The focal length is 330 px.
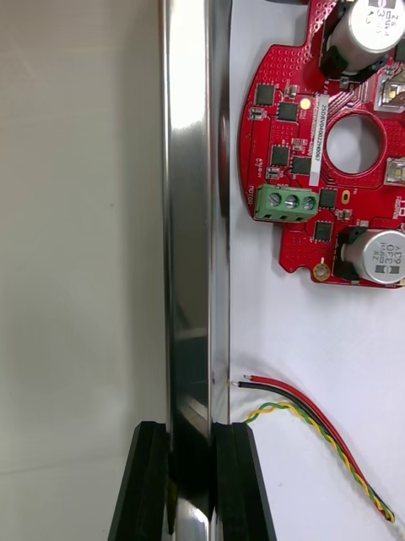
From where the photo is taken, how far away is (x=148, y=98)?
0.350 ft

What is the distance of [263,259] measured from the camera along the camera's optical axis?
119 mm

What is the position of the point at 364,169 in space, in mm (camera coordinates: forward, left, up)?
(123, -63, 37)

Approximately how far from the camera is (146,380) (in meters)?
0.118

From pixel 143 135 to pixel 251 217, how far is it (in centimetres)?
4.5

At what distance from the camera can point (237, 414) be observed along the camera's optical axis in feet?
0.408

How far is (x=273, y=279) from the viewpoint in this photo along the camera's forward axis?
0.394ft

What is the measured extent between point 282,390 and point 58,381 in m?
0.081

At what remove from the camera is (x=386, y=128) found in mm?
116

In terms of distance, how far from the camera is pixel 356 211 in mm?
120

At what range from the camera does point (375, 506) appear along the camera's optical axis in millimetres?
141

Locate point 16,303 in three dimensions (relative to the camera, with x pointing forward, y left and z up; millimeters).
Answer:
(108, 58, -11)

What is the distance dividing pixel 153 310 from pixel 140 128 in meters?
0.060

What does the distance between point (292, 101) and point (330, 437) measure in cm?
12.7

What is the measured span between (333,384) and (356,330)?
0.023 m

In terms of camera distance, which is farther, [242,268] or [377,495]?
[377,495]

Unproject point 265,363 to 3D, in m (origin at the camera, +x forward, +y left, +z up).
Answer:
(0.123, -0.026, -0.035)

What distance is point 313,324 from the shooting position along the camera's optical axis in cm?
12.4

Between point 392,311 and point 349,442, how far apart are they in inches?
2.21

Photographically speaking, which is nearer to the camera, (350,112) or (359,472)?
(350,112)
